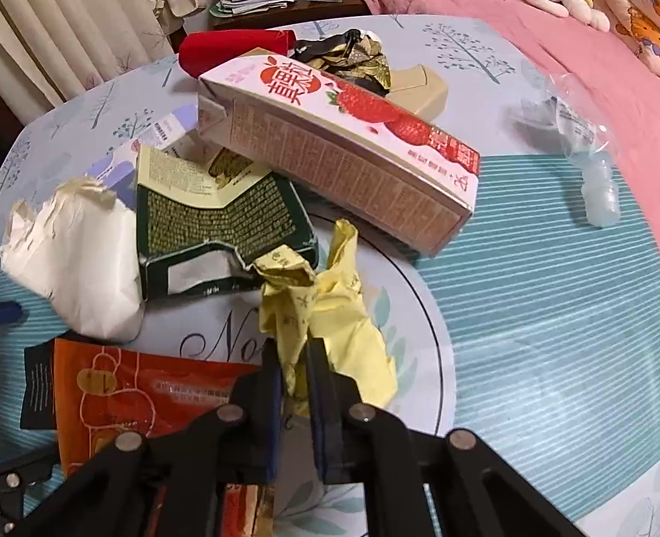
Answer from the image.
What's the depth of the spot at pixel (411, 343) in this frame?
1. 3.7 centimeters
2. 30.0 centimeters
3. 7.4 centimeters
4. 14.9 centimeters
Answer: 4
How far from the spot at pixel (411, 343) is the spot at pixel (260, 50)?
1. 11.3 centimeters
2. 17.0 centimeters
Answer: 2
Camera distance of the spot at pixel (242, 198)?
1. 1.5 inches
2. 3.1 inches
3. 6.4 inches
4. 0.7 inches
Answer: 3
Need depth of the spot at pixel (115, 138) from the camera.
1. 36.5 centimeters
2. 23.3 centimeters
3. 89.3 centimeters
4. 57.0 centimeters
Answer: 2
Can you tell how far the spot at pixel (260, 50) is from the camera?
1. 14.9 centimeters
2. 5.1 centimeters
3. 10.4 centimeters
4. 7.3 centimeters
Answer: 1
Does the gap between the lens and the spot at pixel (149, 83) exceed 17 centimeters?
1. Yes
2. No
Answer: 1
